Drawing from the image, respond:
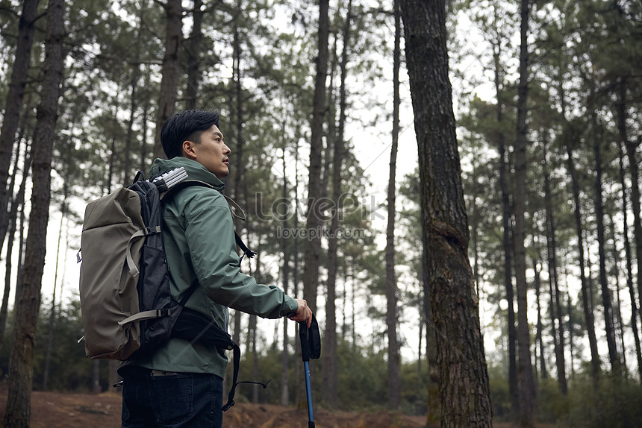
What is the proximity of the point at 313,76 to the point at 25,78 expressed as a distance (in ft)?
30.8

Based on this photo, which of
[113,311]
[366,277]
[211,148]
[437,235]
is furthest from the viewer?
[366,277]

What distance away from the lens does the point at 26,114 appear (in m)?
15.4

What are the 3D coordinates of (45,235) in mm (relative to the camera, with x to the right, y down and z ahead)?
(-3946, 316, 7508)

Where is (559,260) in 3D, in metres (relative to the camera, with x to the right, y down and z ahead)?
(13.89, 2.72, 30.48)

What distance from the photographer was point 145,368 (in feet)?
6.26

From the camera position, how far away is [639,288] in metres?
13.9

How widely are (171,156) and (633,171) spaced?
1494 centimetres

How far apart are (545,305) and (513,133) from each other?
2814 cm

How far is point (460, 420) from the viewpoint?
3.81 meters

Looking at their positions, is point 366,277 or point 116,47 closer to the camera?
point 116,47

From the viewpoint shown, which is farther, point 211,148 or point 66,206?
point 66,206

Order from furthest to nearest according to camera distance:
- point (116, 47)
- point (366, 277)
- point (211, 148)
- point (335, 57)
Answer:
1. point (366, 277)
2. point (335, 57)
3. point (116, 47)
4. point (211, 148)

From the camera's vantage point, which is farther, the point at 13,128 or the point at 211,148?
the point at 13,128

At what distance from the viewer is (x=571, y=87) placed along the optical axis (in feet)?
52.9

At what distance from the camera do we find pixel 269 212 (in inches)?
944

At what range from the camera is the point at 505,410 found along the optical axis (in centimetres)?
2277

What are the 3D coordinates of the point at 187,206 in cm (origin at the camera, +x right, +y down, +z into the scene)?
(-52, -3, 203)

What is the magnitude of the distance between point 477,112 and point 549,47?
425 cm

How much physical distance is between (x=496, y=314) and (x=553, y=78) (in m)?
25.7

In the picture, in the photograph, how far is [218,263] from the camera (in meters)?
1.89

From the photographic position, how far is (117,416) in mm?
9500

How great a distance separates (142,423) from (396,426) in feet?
28.3
